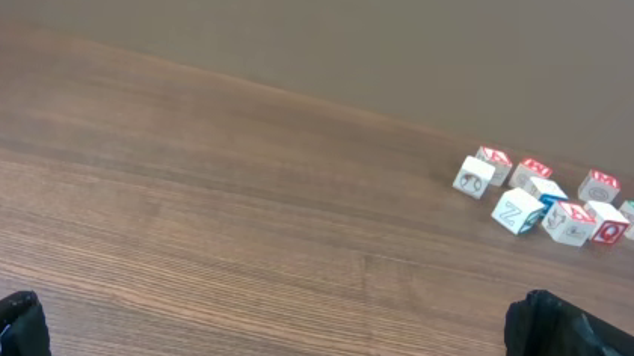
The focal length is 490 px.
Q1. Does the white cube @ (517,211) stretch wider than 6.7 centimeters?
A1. No.

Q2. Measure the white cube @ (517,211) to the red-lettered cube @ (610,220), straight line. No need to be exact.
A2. ~10 centimeters.

